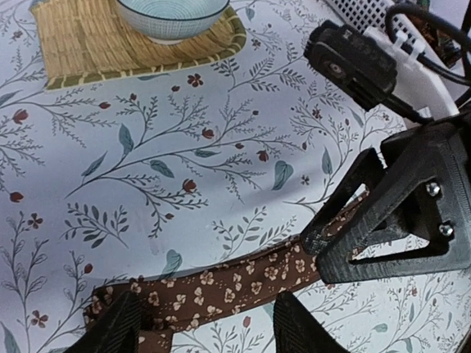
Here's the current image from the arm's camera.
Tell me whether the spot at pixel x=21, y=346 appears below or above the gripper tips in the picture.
below
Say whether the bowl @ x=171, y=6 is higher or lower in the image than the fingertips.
higher
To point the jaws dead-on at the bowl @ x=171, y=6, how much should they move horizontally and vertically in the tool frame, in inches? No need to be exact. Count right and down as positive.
(-2, -5)
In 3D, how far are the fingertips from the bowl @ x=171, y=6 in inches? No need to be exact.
11
